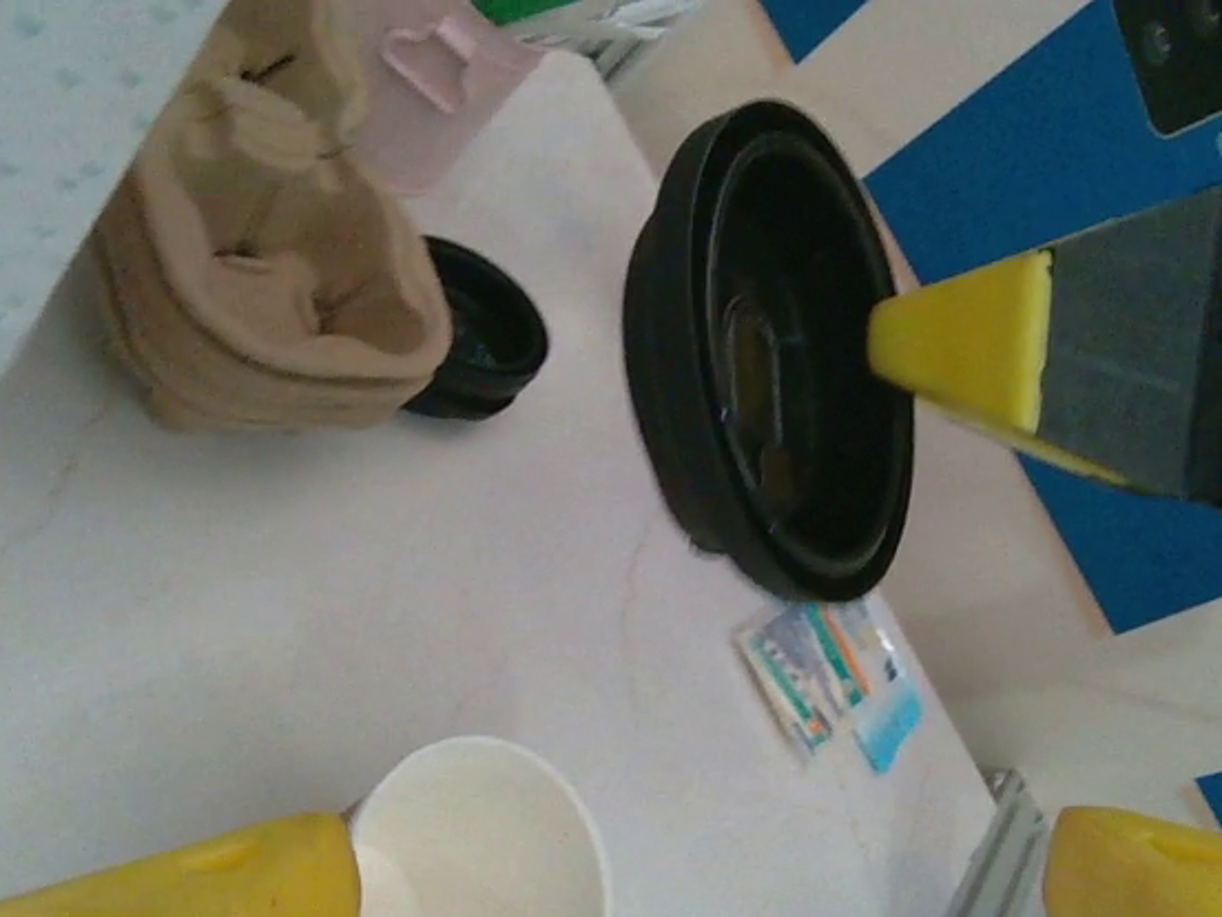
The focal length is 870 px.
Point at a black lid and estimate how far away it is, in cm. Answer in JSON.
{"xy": [780, 444], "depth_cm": 17.7}
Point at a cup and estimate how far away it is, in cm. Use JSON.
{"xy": [485, 880], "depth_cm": 29.3}
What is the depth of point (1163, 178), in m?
0.60
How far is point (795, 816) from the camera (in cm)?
49.6
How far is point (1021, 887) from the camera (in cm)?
65.2
